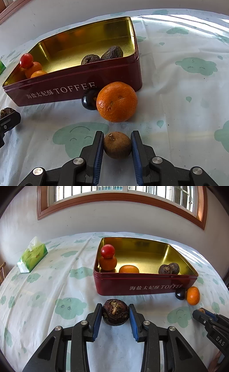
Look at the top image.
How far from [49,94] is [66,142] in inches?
3.07

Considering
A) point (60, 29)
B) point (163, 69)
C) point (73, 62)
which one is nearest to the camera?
point (163, 69)

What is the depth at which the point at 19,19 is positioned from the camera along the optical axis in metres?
0.595

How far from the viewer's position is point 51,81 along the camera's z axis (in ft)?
0.529

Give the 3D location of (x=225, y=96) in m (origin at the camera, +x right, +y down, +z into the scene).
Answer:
(0.141, 0.001, 0.129)

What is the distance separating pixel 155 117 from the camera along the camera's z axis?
13.5 centimetres

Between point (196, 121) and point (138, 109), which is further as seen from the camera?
point (138, 109)

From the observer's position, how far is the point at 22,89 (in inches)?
6.82

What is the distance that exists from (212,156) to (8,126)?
0.241m

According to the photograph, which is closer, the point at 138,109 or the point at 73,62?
the point at 138,109

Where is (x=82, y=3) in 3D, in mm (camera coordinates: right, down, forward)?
(-157, -439, 540)

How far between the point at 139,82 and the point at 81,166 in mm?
121

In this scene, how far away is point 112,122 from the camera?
14.4 cm

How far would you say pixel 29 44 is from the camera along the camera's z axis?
0.500 meters

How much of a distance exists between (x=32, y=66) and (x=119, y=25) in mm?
201

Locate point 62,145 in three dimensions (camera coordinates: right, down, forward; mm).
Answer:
(-60, 59, 136)

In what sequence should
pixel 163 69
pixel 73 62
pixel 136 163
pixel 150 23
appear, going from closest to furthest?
pixel 136 163, pixel 163 69, pixel 73 62, pixel 150 23

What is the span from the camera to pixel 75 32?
0.284 meters

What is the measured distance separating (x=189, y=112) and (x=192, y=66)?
88 millimetres

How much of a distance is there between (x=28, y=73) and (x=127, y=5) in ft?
1.716

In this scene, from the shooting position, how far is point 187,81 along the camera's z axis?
159 millimetres

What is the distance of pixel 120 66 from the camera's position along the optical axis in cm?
14.2
